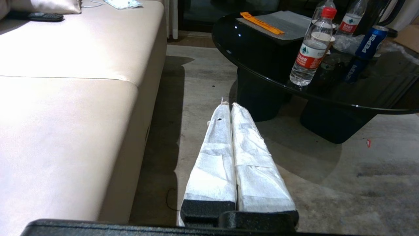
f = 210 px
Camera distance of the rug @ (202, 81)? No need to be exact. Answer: That's 138 centimetres.
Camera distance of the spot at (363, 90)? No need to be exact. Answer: That's 65 centimetres.
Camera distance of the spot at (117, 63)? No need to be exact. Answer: That's 64 centimetres.
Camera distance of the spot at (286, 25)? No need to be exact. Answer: That's 106 centimetres.
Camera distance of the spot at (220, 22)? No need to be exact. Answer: That's 98 centimetres.
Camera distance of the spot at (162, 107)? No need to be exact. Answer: That's 115 centimetres.
